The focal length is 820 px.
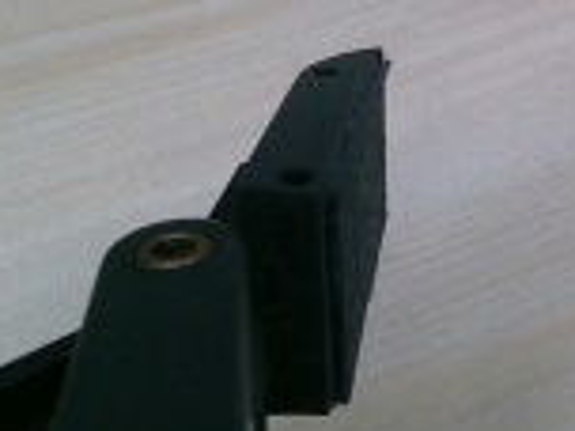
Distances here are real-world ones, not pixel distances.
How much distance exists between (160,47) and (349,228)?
10.6 centimetres

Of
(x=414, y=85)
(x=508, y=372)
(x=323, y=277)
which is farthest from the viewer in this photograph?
(x=414, y=85)

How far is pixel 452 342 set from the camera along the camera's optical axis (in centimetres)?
15.4

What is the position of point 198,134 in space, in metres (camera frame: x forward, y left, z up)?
(0.173, 0.017, 0.017)

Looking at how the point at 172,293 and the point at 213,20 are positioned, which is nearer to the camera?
the point at 172,293

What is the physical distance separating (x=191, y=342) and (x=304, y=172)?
2.2 centimetres

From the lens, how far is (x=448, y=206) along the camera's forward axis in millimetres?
165

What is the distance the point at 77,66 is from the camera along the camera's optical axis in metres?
0.180

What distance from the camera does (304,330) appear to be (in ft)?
0.283

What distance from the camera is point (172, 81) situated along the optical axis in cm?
17.8

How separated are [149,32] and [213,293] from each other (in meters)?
0.121

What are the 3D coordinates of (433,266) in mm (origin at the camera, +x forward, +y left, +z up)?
(160, -28, -10)

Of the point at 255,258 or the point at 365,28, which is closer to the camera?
the point at 255,258

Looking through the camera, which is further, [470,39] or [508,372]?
[470,39]

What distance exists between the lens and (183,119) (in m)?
0.174

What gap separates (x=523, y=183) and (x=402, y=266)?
0.032m

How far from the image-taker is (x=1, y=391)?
0.254ft

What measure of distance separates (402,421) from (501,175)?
5.4 cm

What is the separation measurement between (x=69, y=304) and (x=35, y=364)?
0.082m

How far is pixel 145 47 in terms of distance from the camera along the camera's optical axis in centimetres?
18.2

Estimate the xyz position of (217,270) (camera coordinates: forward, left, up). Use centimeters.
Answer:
(7.7, 0.6, -0.5)

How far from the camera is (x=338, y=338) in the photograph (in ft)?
0.287

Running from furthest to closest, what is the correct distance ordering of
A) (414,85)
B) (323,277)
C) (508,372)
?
(414,85)
(508,372)
(323,277)
